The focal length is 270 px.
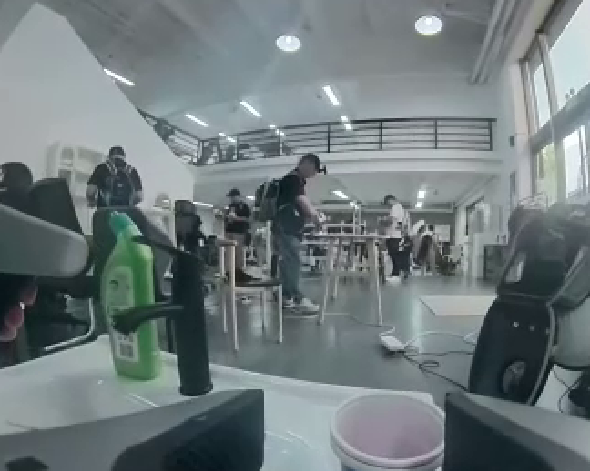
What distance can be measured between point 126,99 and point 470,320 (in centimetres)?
546.5

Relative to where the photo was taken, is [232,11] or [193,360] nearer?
[193,360]

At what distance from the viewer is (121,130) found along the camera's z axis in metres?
3.921

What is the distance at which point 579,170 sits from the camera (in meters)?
2.286

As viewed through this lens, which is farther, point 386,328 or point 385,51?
point 385,51

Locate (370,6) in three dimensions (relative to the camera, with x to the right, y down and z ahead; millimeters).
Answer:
(1246, -4552, 4437)

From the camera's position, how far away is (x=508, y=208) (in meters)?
4.091

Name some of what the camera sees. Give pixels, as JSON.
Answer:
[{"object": "blue cup", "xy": [388, 466]}]

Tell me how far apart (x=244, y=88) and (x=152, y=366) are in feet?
26.521

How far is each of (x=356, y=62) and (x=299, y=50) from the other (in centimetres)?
133.8

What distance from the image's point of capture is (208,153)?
299.11 inches

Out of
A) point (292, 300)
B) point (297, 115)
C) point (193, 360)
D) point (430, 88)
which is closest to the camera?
point (193, 360)

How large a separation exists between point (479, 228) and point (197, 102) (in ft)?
27.455

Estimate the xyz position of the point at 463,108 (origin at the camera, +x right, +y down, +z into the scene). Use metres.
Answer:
(3.534, -2.893, 5.001)

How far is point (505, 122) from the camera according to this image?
4153 mm

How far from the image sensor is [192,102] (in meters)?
7.944

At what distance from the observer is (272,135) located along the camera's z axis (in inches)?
273.81

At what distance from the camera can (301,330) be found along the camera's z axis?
2.050m
